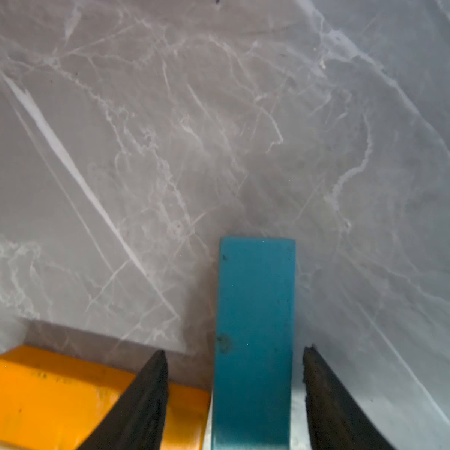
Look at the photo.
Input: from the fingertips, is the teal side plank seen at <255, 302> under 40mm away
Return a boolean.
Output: true
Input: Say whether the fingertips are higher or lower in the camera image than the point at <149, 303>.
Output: lower
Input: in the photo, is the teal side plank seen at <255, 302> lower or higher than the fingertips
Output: higher
